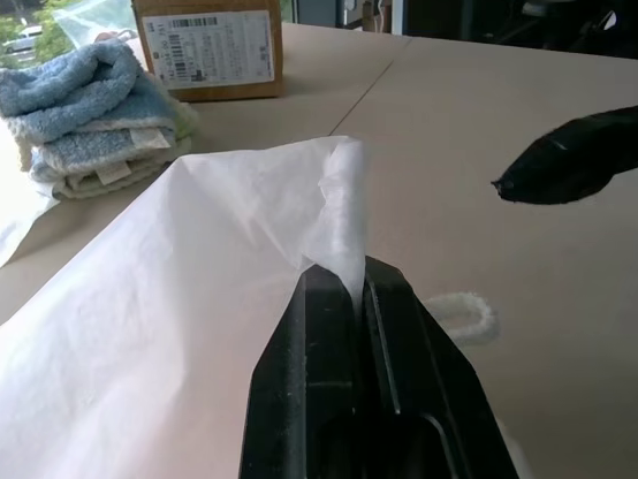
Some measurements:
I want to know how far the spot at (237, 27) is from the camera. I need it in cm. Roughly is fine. 42 centimetres
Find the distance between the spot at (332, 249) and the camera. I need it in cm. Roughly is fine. 8 centimetres
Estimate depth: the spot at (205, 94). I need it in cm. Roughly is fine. 45 centimetres
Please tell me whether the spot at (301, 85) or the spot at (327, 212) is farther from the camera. The spot at (301, 85)
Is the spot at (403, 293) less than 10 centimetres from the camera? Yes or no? Yes
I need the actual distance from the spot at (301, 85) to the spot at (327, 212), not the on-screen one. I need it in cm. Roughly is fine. 42 centimetres
